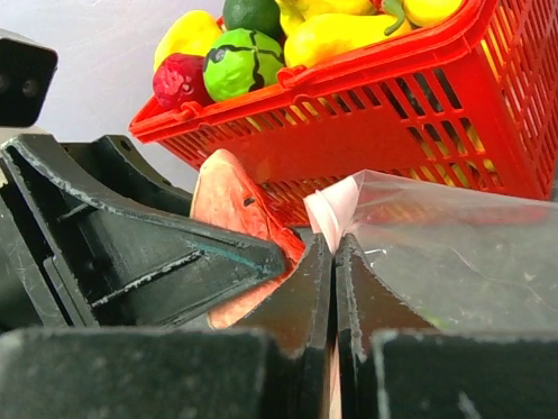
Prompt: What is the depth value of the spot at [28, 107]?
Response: 25.1 centimetres

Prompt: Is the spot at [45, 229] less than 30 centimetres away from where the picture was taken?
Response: yes

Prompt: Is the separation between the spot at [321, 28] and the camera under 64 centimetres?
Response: yes

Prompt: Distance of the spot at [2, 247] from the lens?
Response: 22.1 centimetres

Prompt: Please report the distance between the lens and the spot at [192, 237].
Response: 21.3 centimetres

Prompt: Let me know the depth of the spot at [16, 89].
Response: 23.9 centimetres

